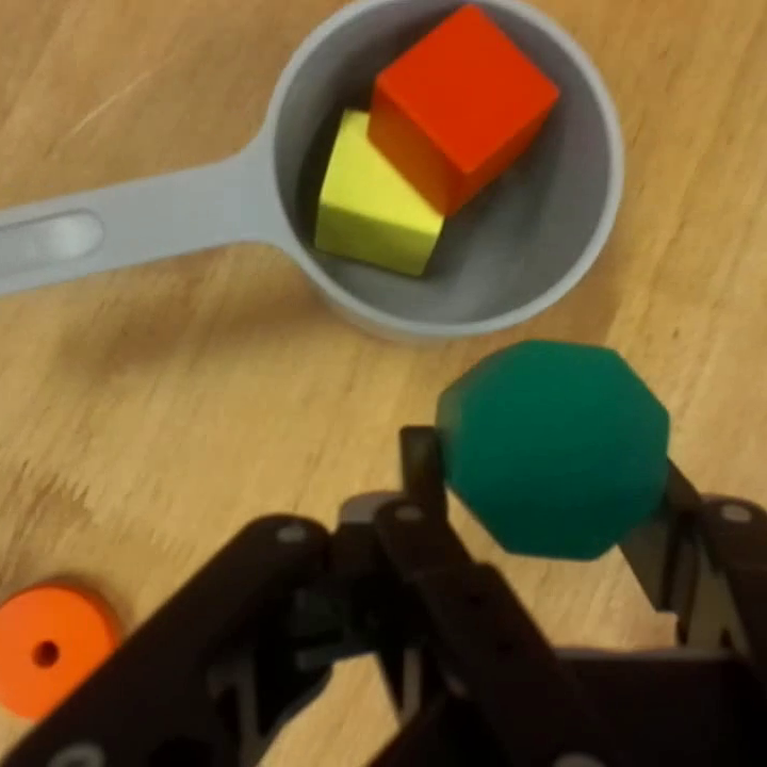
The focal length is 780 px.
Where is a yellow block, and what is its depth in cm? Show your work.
Location: (376, 209)
Edge pixels: (324, 176), (432, 207)
Size in the image = sqrt((432 - 324)^2 + (207 - 176)^2) = 112 px
Physical size: about 3.0 cm
Distance from the camera = focal length * physical size / size in the image = 780 * 3.0 / 112 = 20.9 cm
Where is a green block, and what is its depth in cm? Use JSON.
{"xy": [554, 453], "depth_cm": 14.1}
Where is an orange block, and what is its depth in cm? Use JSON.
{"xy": [466, 101], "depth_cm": 18.5}
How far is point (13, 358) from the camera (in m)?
0.233
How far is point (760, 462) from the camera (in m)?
0.250
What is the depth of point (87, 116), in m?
0.241
